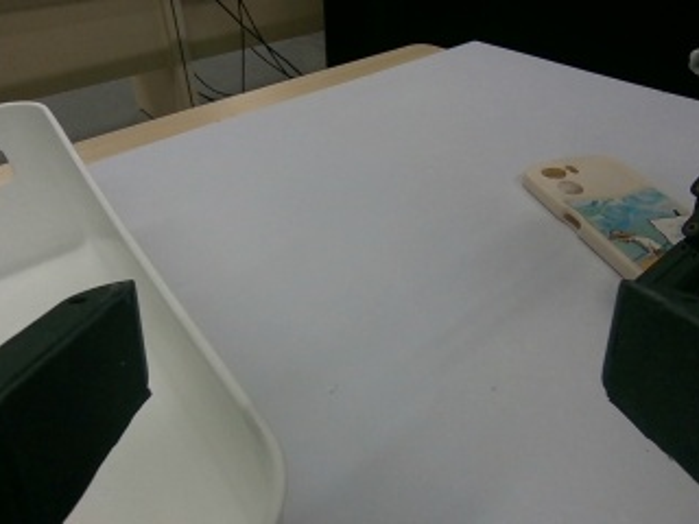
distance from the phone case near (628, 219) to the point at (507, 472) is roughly 20.7 centimetres
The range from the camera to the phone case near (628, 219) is 32.3 centimetres.
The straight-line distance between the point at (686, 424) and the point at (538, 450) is 15.3 centimetres.
